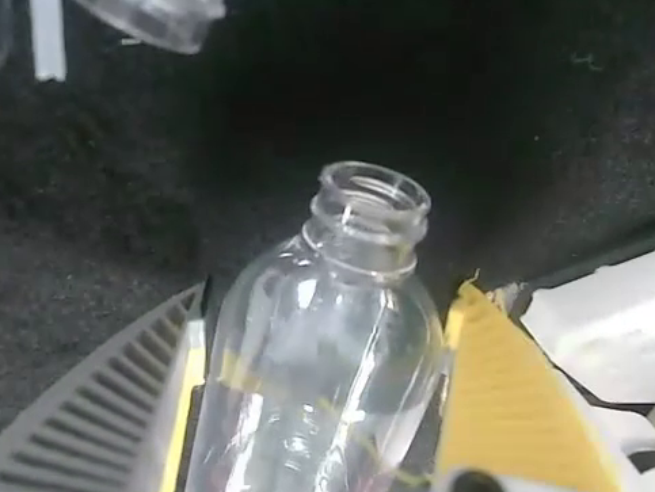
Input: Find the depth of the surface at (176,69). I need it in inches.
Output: 4.3
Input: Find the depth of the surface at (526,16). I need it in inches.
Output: 4.6
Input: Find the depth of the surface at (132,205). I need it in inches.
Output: 4.8
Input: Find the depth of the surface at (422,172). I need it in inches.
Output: 5.2
